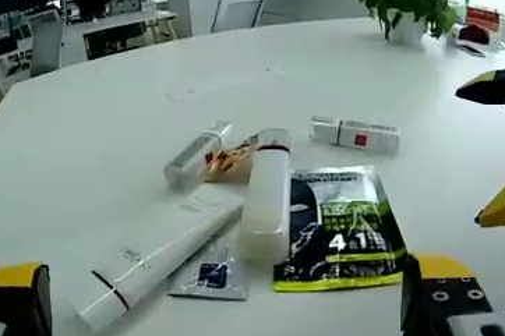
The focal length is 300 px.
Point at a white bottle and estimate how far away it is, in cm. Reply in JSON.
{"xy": [265, 214], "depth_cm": 22.0}
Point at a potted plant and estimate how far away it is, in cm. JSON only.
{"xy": [408, 4], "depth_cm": 78.4}
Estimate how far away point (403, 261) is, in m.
0.20
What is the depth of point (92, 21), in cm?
265.6
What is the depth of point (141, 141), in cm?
42.5
